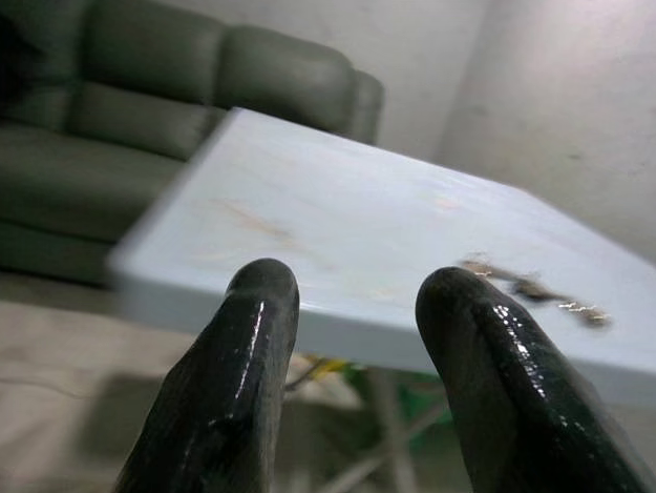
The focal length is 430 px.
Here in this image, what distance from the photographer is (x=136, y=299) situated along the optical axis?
295 mm

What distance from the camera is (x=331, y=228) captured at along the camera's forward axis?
47.2 centimetres

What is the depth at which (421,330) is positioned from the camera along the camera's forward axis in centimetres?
10.5

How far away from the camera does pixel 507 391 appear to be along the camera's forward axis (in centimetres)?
6.3

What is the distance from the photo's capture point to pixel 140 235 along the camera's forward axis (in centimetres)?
33.4

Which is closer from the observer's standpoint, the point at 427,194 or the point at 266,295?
the point at 266,295

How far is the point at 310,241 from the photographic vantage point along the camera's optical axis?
422 millimetres

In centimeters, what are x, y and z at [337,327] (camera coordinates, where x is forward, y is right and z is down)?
(32.8, 0.8, 6.2)

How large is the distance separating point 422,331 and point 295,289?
0.033 metres

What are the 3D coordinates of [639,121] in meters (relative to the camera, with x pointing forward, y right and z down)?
(0.968, 0.714, -0.286)

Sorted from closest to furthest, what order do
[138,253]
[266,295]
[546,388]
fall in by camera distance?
[546,388], [266,295], [138,253]

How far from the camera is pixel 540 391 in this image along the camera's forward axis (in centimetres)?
6.0

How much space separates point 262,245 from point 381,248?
0.450ft

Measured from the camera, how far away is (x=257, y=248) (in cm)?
37.6

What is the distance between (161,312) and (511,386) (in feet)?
0.913

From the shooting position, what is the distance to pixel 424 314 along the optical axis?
10.3 centimetres

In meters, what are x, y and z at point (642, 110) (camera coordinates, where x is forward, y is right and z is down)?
(0.967, 0.720, -0.310)

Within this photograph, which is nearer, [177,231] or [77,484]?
[177,231]

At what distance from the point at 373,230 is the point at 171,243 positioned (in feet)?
0.794

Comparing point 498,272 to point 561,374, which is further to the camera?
point 498,272

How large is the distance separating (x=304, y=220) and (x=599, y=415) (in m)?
0.419

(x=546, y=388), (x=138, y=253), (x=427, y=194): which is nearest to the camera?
(x=546, y=388)

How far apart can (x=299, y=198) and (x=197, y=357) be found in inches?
18.79
